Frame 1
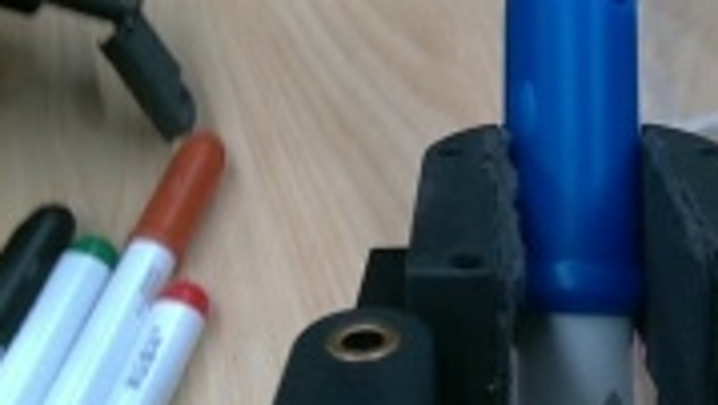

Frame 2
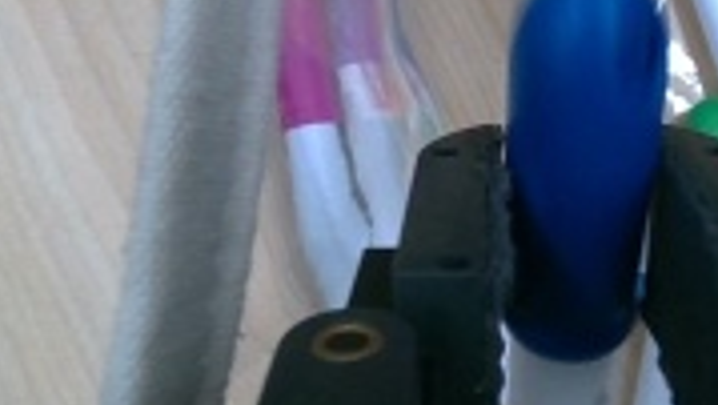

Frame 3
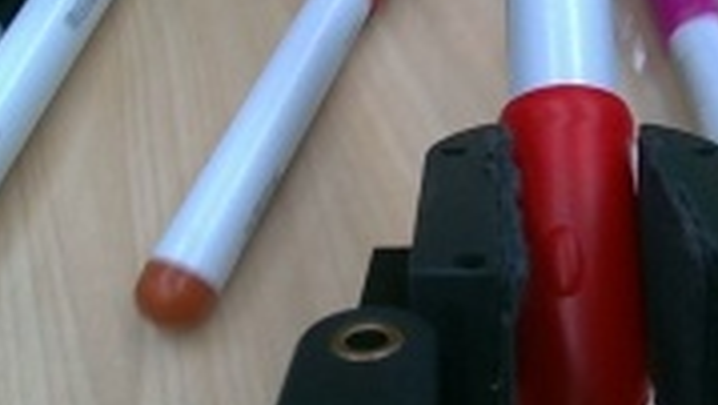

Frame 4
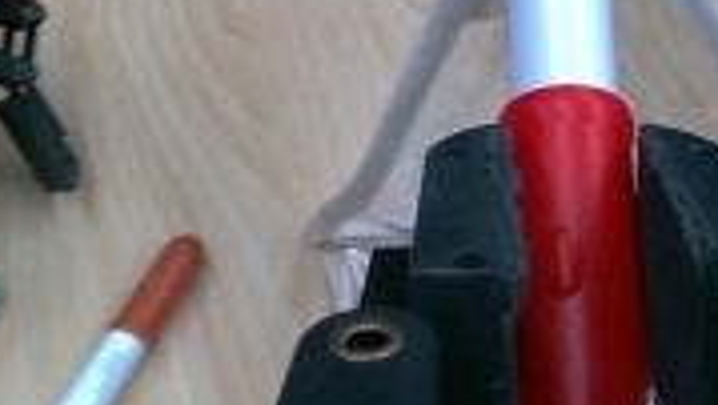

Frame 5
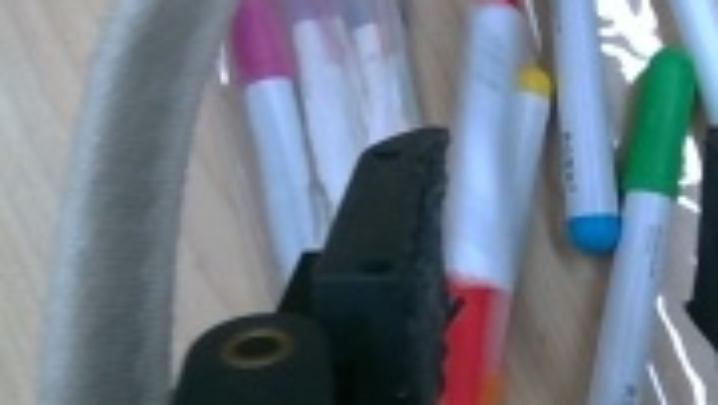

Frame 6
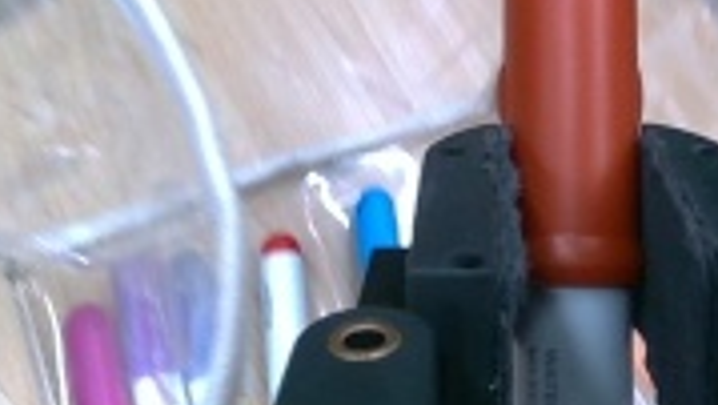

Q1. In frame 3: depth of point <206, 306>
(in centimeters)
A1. Roughly 17.9 centimeters from the viewpoint.

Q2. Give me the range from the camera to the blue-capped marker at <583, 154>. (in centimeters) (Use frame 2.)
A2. The camera is 9.4 centimeters from the blue-capped marker at <583, 154>.

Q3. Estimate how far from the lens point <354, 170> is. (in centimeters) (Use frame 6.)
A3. Looks like 35.9 centimeters.

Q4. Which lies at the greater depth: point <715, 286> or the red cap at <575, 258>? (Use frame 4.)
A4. The red cap at <575, 258> is the more distant one.

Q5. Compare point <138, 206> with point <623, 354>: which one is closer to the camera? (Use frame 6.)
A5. Point <623, 354>, it seems.

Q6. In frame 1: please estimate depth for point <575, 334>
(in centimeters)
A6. It's roughly 10.3 centimeters from the lens.

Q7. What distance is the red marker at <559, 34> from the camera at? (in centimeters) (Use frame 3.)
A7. Approximately 11.7 centimeters.

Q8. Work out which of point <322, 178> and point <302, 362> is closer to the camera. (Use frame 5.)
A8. Closer: point <302, 362>

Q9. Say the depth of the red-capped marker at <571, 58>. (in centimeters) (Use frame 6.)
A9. It's 10.6 centimeters away.

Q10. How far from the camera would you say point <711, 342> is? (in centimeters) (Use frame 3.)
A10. Depth: 7.3 centimeters.

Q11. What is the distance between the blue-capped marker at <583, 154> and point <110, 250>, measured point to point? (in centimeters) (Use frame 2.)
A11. They're about 19.0 centimeters apart.

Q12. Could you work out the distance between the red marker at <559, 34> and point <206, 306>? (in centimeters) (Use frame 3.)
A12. About 9.5 centimeters apart.

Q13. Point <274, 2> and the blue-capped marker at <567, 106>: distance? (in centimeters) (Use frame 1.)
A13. I get 26.0 centimeters.

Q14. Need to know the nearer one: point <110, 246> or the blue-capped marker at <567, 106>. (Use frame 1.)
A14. That's the blue-capped marker at <567, 106>.

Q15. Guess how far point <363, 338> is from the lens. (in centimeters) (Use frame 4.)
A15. That's 7.5 centimeters.

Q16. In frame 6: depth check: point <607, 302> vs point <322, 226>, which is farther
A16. Point <322, 226> sits farther back.

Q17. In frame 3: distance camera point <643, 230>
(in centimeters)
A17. Approximately 9.7 centimeters.

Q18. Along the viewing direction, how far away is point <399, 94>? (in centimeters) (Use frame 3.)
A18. Close to 21.0 centimeters.

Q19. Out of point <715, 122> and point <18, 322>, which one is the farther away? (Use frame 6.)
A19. The more distant is point <715, 122>.

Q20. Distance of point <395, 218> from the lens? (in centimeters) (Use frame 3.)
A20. Close to 19.5 centimeters.

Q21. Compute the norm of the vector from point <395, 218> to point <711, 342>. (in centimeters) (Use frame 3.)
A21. roughly 12.4 centimeters

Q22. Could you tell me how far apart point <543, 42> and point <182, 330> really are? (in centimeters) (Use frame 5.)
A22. That's roughly 13.7 centimeters.

